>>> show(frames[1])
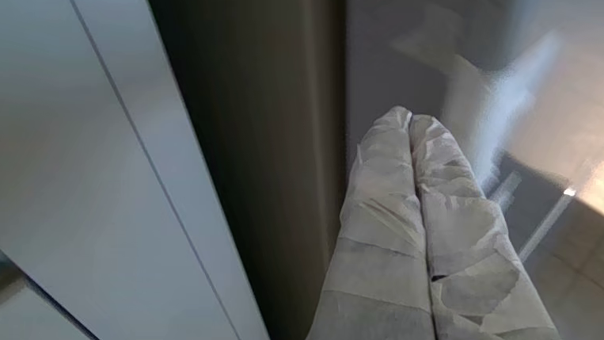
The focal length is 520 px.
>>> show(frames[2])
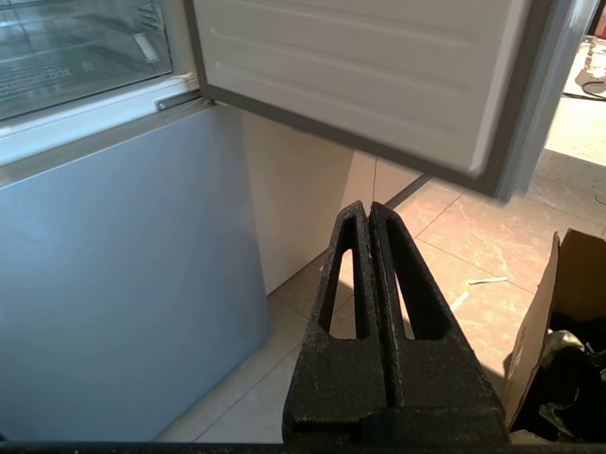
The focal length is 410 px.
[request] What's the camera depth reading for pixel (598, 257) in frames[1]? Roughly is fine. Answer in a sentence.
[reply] Measured from the camera, pixel (598, 257) in frames[1] is 1.2 meters away.
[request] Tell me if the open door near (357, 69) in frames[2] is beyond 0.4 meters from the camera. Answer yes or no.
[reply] yes
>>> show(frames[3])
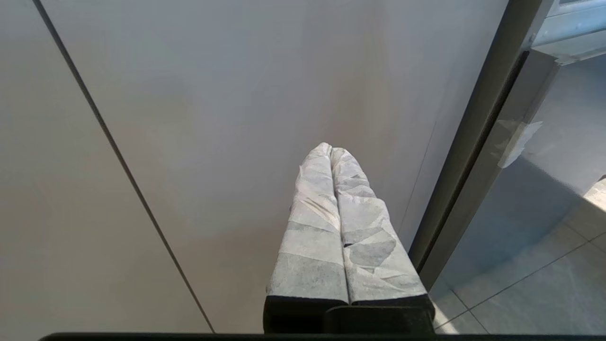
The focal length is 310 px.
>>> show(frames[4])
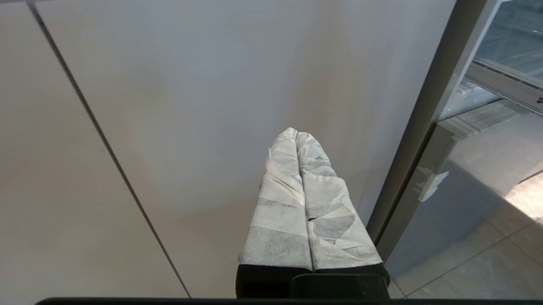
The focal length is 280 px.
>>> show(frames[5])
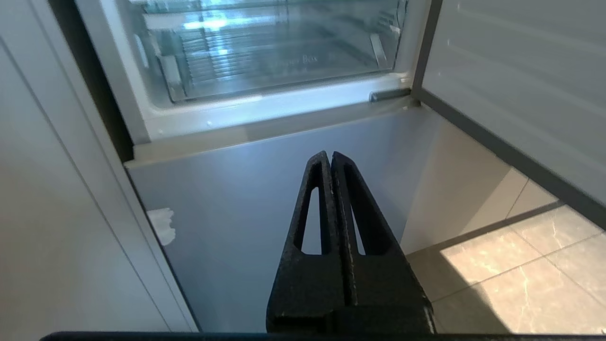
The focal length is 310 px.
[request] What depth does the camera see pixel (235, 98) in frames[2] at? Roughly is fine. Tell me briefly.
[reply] Pixel (235, 98) in frames[2] is at a depth of 0.7 meters.
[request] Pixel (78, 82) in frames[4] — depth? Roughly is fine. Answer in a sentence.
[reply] Judging by eye, pixel (78, 82) in frames[4] is 0.3 meters from the camera.
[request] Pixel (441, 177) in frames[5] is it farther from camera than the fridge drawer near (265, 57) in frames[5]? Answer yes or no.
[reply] yes
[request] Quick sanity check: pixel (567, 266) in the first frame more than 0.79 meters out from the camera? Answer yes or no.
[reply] yes
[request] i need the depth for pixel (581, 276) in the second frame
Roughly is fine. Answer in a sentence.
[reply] The z-distance from the camera to pixel (581, 276) in the second frame is 1.0 meters.
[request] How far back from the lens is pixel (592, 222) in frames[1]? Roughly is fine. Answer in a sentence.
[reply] Seen from the camera, pixel (592, 222) in frames[1] lies at a depth of 1.3 meters.
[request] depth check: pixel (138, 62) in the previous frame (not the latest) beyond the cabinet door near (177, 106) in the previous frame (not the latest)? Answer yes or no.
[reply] no
